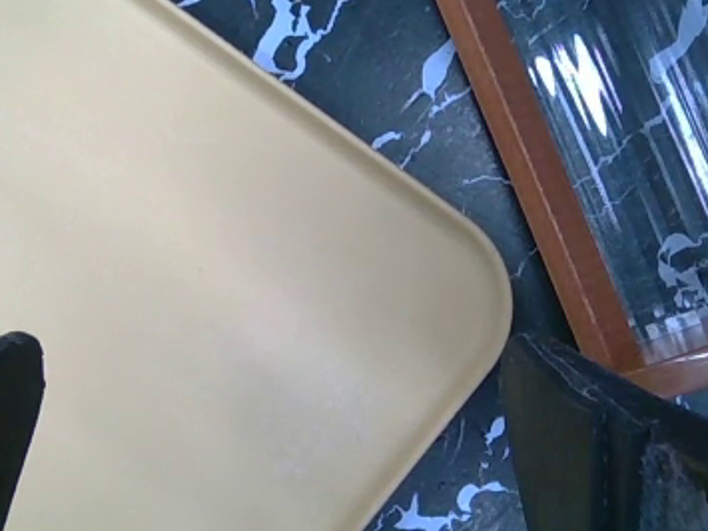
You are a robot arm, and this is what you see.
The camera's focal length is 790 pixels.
Between pixel [647, 454] and pixel [32, 246], the greater distance from the camera belongs to pixel [32, 246].
From the lens, pixel [429, 314] is about 27 cm away.
From the look of it, pixel [216, 60] is 28 cm from the camera.
The distance between the camera and pixel [202, 504] comes out to 29 cm.
In camera coordinates, pixel [623, 26] has a depth of 26 cm.
The distance between the lens and pixel [369, 424] is 27 cm.
